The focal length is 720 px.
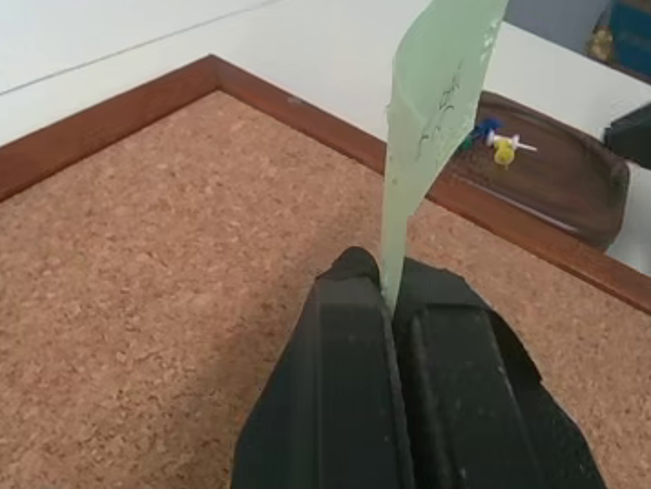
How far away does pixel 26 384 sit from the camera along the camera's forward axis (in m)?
0.151

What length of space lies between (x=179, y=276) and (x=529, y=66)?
0.972 ft

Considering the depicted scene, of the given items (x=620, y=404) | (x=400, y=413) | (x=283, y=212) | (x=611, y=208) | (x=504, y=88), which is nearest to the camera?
(x=400, y=413)

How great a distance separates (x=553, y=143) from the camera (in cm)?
31.9

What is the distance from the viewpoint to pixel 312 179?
24.0 cm

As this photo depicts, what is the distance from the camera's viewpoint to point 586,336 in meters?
0.214

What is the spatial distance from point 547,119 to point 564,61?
0.127 meters

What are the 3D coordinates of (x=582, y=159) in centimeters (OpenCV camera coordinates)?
(11.3, -3.7, 31.4)

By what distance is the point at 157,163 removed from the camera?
225 millimetres

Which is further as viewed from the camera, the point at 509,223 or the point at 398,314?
the point at 509,223

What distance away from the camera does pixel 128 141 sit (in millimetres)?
230

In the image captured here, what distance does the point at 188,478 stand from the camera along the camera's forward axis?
0.144 metres

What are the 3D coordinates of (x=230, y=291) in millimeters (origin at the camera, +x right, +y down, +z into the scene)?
(-25, 12, 189)

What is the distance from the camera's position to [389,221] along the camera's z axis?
0.091 meters

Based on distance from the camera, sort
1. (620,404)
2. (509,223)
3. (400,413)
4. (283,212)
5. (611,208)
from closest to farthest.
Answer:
(400,413), (620,404), (283,212), (509,223), (611,208)

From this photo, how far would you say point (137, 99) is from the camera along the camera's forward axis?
24.7cm

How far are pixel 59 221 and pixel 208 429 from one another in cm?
7.6

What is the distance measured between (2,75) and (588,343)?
0.226m

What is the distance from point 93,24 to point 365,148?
145 millimetres

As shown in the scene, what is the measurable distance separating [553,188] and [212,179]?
0.463 feet

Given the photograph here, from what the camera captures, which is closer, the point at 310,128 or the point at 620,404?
the point at 620,404

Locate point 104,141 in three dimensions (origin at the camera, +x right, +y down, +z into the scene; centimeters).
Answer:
(-6.9, -3.2, 22.4)

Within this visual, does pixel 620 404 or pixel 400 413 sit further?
pixel 620 404
